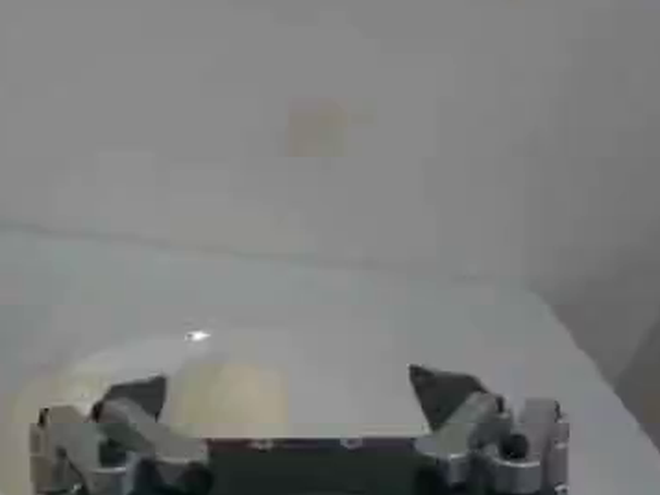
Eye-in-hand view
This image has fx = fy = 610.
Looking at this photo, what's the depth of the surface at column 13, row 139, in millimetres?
Its depth is about 593mm.
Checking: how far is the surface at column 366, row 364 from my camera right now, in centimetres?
Roughly 49.4cm from the viewpoint.
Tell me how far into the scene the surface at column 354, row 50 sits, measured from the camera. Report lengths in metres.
That's 0.579m.
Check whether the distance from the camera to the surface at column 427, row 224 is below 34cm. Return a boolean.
false
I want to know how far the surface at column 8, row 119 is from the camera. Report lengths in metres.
0.585m, roughly.
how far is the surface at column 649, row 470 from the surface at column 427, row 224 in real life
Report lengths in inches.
Roughly 12.0in.
